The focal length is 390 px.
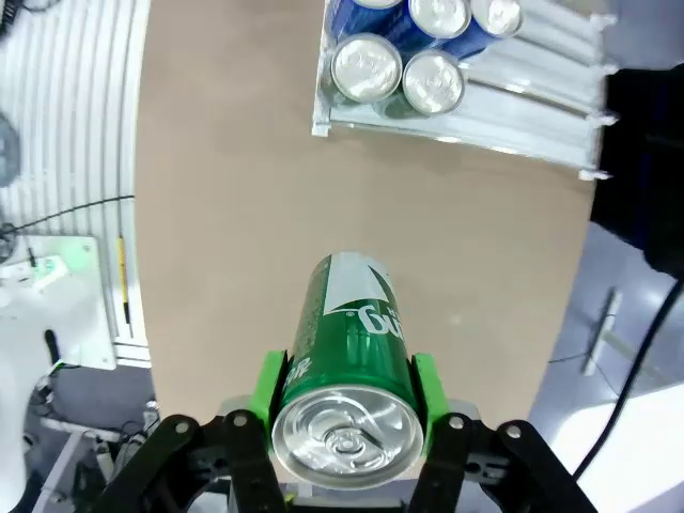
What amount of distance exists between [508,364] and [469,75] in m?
0.409

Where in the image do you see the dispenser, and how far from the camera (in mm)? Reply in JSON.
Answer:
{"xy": [534, 107], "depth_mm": 406}

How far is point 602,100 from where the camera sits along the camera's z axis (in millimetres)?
406

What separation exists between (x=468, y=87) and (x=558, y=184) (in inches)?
7.09

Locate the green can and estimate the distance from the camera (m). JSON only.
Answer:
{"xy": [348, 359], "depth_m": 0.116}

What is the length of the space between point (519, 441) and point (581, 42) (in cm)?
52.8

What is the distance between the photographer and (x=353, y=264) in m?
0.187

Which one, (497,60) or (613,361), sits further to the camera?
(613,361)

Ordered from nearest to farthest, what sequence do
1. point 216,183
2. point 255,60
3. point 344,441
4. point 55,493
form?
point 344,441, point 255,60, point 216,183, point 55,493

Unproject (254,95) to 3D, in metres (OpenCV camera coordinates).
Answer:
(-0.092, -0.183, 0.376)

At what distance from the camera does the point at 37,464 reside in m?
1.546

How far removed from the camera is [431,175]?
0.426 metres

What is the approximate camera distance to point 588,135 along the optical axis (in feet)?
1.385

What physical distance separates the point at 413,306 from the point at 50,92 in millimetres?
643

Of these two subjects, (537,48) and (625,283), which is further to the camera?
(625,283)

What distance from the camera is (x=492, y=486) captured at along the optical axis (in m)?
0.096

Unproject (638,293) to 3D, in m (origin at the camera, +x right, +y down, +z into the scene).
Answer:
(1.603, 0.143, 1.631)

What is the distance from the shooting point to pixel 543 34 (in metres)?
0.374

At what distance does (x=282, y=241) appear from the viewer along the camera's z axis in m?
0.433
